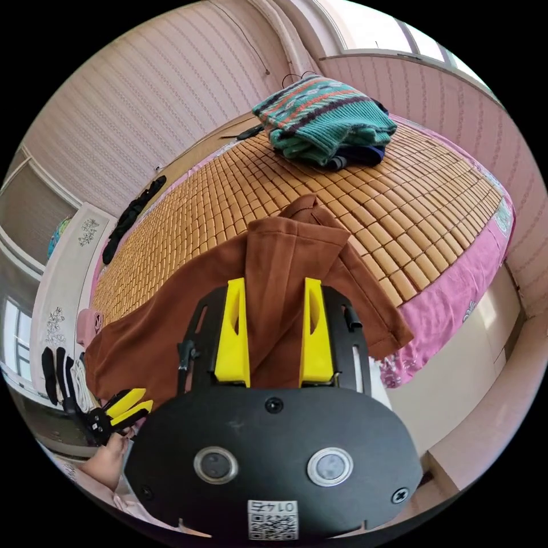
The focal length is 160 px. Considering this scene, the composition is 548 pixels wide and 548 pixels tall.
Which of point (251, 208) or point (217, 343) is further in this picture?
point (251, 208)

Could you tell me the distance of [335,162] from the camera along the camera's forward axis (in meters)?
0.239

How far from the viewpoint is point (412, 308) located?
0.145 metres

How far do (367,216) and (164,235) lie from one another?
21.54 inches

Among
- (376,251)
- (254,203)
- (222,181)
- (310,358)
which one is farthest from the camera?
(222,181)

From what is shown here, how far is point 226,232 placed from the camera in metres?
0.303

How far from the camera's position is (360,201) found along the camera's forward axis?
21.9cm

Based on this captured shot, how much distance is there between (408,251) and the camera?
16.6 centimetres

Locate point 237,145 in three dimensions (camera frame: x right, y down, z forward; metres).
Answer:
(-0.162, -0.583, 0.538)

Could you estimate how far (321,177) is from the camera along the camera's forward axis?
0.270 meters

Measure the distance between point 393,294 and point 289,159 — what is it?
0.387 metres

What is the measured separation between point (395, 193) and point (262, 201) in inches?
9.86

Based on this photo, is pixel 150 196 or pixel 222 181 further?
pixel 150 196

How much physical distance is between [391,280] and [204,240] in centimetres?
34.8

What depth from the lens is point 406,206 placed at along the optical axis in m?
0.184

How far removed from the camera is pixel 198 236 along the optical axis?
1.130 ft

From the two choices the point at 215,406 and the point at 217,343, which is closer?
the point at 215,406

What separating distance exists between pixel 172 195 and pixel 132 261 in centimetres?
33.4

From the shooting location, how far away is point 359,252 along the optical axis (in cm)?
19.3

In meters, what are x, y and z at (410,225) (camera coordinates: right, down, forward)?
(0.196, -0.078, 0.174)

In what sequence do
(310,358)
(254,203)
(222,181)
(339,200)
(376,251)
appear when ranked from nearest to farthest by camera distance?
(310,358) → (376,251) → (339,200) → (254,203) → (222,181)

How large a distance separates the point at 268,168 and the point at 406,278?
1.284 ft

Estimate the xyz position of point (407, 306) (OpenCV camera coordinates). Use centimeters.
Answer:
(15.8, 3.1, 14.9)
